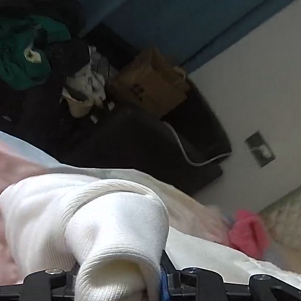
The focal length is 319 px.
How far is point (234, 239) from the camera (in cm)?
74.7
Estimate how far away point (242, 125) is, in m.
1.50
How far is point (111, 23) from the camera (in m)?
1.40
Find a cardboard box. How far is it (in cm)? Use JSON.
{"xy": [151, 84], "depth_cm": 134.4}
